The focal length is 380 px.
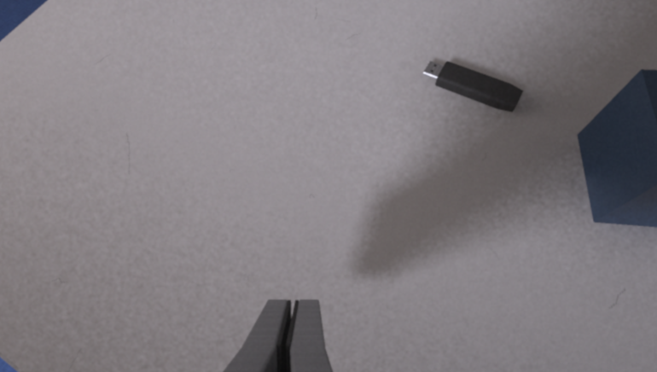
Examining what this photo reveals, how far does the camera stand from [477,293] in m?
0.134

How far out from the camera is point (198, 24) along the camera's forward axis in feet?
0.657

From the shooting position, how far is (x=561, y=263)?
137mm

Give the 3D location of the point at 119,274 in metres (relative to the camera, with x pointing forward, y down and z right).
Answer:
(0.144, 0.034, -0.080)

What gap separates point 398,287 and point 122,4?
21.0 centimetres

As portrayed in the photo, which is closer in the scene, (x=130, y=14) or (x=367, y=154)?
(x=367, y=154)

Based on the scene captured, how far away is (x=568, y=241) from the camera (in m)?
0.140

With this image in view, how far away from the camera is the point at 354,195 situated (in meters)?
0.153

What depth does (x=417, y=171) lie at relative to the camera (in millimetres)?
156

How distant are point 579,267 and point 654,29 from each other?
12.8 centimetres

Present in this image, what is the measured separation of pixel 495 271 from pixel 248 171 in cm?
10.4

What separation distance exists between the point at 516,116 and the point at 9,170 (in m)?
0.225

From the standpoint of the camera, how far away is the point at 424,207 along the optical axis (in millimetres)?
149

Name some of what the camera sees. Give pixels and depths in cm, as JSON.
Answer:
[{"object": "plug", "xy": [474, 85], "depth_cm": 16.5}, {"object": "block", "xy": [638, 154], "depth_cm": 12.2}]

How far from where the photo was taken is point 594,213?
143 millimetres

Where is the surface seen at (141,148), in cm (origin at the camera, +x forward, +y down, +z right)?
(16.9, -1.7, -8.4)

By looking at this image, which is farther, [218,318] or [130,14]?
[130,14]
